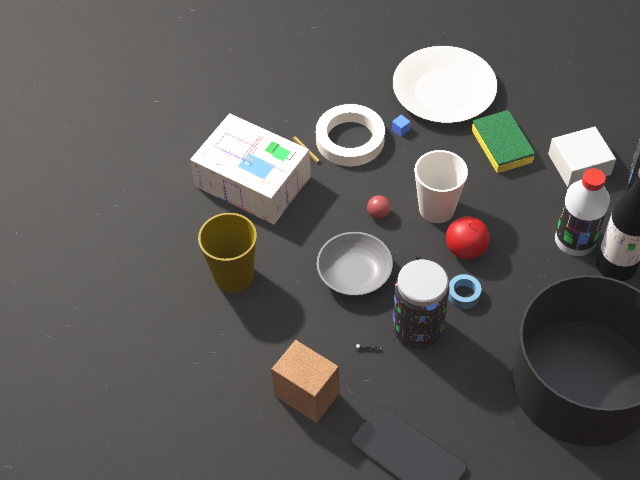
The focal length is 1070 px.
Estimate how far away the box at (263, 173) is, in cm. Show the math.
Physical size ≈ 16.3 cm
Edge pixels: (203, 144), (298, 190)
Apparent size = sqrt((298 - 203)^2 + (190 - 144)^2) = 106 px
Depth = focal length * physical size / apparent size = 1070 * 16.3 / 106 = 164.5 cm
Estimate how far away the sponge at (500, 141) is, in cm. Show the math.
Physical size ≈ 6.9 cm
Edge pixels: (485, 151), (520, 130)
Apparent size = sqrt((520 - 485)^2 + (151 - 130)^2) = 41 px
Depth = focal length * physical size / apparent size = 1070 * 6.9 / 41 = 180.1 cm
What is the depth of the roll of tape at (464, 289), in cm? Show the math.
Physical size ≈ 5.0 cm
Edge pixels: (463, 308), (465, 275)
Apparent size = sqrt((465 - 463)^2 + (308 - 275)^2) = 33 px
Depth = focal length * physical size / apparent size = 1070 * 5.0 / 33 = 162.1 cm
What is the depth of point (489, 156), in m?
1.69
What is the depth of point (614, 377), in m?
1.47
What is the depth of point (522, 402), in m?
1.44
